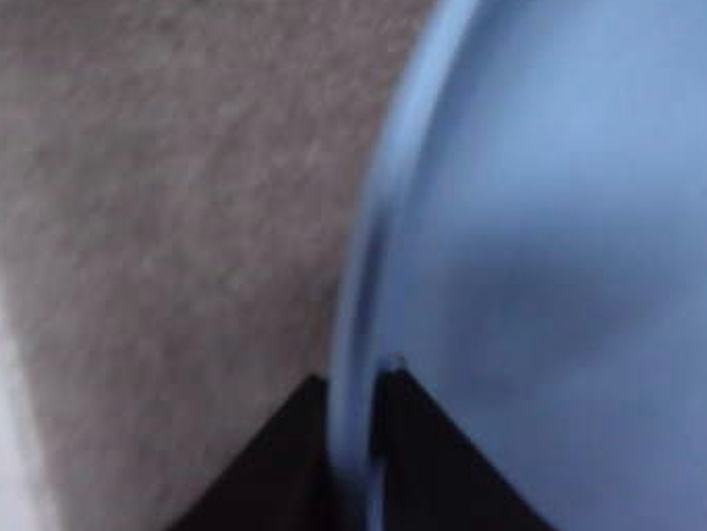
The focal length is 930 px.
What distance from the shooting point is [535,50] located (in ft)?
0.481

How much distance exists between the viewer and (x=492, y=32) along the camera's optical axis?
5.54 inches

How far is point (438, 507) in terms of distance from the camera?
0.088 meters

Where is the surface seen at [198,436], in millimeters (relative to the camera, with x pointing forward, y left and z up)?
(158, 26, -28)

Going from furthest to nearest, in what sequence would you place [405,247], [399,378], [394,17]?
[394,17], [405,247], [399,378]

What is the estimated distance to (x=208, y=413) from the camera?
0.520 ft

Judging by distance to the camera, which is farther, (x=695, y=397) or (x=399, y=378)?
(x=695, y=397)

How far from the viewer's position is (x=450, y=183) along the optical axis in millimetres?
142

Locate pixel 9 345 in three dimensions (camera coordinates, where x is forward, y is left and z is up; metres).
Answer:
(0.152, 0.055, -0.013)

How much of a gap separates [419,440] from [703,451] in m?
0.089

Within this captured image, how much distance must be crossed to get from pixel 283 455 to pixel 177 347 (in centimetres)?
6.2

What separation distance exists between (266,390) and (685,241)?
0.255 feet

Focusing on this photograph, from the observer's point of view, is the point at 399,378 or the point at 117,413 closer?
the point at 399,378

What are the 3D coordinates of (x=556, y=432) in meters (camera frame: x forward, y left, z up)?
(0.161, -0.034, -0.028)

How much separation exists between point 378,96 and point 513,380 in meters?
0.054

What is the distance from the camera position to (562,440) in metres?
0.161

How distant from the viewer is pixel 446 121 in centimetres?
14.0

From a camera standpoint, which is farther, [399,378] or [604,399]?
[604,399]

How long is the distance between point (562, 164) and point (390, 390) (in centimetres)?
5.8

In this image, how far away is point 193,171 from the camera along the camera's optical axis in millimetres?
156

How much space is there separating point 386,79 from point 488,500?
93mm

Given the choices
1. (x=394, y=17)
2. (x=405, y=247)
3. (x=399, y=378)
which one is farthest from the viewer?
(x=394, y=17)

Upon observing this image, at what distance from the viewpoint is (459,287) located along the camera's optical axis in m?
0.147
